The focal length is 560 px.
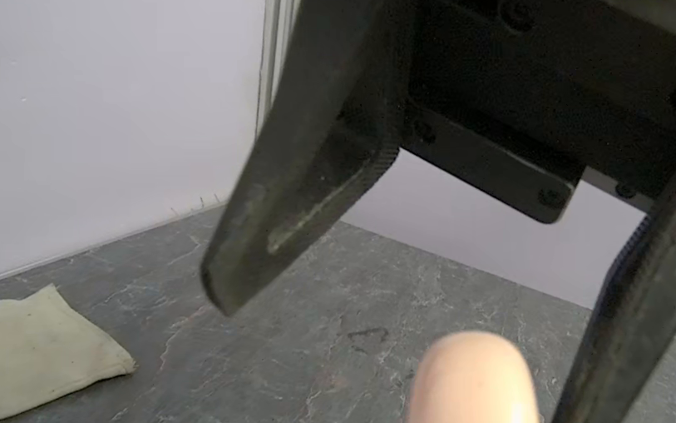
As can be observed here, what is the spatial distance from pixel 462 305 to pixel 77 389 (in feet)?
1.182

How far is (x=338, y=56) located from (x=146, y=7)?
0.613 meters

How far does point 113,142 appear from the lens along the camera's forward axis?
0.667 metres

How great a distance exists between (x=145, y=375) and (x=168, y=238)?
0.235 metres

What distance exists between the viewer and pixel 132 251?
632mm

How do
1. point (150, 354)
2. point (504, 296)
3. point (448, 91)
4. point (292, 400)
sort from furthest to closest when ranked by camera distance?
point (504, 296) > point (150, 354) > point (292, 400) > point (448, 91)

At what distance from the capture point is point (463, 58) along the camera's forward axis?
0.446 feet

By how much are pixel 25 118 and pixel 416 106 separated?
52.4cm

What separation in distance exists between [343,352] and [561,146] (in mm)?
394

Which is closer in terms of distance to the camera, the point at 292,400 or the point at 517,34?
the point at 517,34

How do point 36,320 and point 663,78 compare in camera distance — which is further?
point 36,320

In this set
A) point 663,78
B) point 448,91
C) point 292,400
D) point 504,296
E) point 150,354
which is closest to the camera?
point 663,78

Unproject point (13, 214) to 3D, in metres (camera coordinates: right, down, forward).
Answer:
(-0.286, 0.004, 0.591)

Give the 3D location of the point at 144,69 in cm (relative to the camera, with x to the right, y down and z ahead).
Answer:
(-20.1, -14.4, 67.9)

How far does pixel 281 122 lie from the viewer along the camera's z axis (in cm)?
10.5

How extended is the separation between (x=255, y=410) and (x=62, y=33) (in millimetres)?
381

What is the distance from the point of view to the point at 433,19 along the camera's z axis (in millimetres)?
133

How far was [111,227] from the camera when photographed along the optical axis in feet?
2.251

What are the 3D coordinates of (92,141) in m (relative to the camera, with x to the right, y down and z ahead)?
(-0.240, -0.065, 0.645)

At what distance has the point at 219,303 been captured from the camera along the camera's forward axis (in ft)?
0.345

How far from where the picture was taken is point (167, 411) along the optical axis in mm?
418

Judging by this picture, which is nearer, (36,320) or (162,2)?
(36,320)

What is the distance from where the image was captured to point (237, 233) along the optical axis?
0.332 feet
